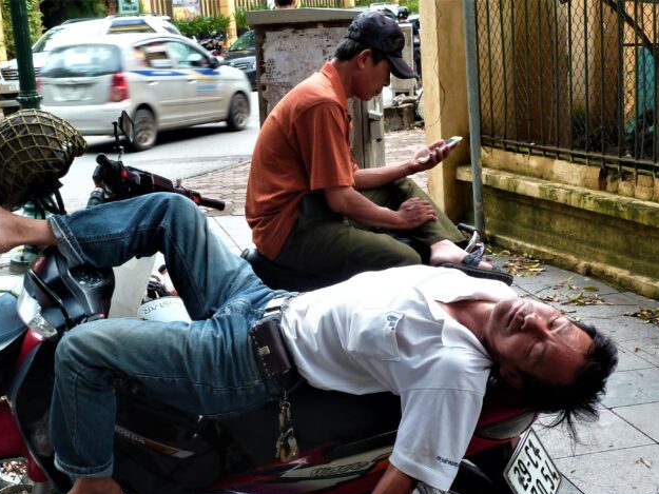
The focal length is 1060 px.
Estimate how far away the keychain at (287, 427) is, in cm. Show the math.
Edges: (287, 393), (287, 463)
Physical size ≈ 19.0 cm
Apparent size = 463 - 393 = 70 px
Depth = focal length * physical size / apparent size = 1060 * 19.0 / 70 = 287.7 cm
